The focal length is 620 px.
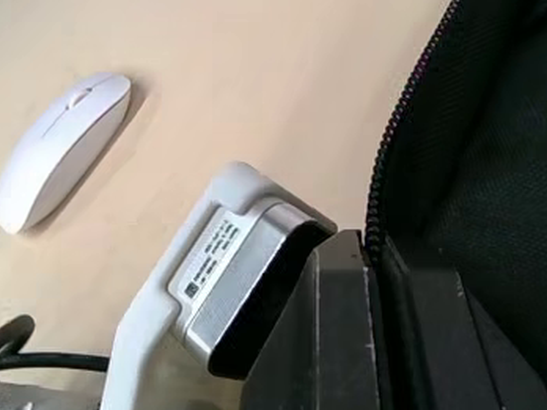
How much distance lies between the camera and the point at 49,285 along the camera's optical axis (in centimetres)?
31.9

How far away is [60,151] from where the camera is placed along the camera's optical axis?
0.34m

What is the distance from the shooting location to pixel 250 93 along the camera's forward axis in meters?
0.31

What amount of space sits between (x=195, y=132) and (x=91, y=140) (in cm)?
6.8

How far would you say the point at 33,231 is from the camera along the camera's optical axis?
1.155 ft

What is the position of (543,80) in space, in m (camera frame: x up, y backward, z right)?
(0.025, -0.119, 0.054)

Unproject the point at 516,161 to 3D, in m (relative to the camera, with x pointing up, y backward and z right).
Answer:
(0.008, -0.113, 0.046)

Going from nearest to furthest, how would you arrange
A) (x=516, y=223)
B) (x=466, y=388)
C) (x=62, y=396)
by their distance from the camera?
(x=466, y=388) → (x=516, y=223) → (x=62, y=396)

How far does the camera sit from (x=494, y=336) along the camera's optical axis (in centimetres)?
6.8

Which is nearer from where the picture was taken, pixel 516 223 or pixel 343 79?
pixel 516 223

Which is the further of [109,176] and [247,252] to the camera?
[109,176]

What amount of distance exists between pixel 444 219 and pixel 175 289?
0.06m

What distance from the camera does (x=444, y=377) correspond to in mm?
63

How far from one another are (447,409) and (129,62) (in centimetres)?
36.4

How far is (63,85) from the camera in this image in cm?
42.3

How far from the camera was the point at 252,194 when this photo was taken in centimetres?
13.6

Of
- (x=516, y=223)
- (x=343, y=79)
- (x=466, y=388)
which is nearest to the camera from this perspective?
(x=466, y=388)

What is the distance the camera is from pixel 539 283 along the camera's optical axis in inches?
3.93

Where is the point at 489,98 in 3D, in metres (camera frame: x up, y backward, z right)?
(0.022, -0.122, 0.044)

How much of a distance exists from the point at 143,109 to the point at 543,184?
0.911 ft

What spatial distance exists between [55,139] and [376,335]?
0.32 m

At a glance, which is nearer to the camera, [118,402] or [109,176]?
[118,402]

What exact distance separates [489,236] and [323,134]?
15.8 cm
